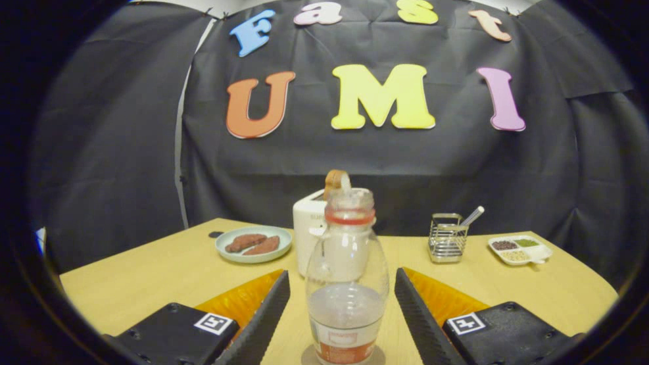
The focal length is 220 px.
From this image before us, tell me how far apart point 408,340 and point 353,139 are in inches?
24.74

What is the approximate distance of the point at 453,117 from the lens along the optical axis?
1.870 feet

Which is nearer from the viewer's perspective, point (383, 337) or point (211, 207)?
point (383, 337)

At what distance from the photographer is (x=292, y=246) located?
53.1 centimetres

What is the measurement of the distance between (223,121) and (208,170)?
0.263m

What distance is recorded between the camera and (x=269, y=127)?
2.593 ft

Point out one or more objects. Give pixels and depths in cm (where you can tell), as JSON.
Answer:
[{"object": "white toaster", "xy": [308, 235], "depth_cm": 35.2}, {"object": "small wire basket", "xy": [446, 239]}, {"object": "white divided dish", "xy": [519, 249], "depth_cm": 32.6}, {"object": "pale green plate", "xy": [224, 243], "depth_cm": 52.9}, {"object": "bottle", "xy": [347, 288]}]

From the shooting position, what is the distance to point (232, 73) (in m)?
0.878

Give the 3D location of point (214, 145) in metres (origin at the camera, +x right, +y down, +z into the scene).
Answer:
(-0.508, -0.199, 0.885)

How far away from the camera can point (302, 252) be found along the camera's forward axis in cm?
36.6

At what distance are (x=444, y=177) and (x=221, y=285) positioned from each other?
0.664m

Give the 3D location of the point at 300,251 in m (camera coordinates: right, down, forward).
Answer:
(-0.044, 0.142, 0.369)

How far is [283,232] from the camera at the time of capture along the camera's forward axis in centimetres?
59.5

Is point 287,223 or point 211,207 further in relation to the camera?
point 211,207

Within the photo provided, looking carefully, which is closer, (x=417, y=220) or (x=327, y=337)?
(x=327, y=337)

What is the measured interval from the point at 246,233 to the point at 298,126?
1.472ft

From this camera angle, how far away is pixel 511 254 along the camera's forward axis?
1.041ft

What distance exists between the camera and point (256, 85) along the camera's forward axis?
2.694ft
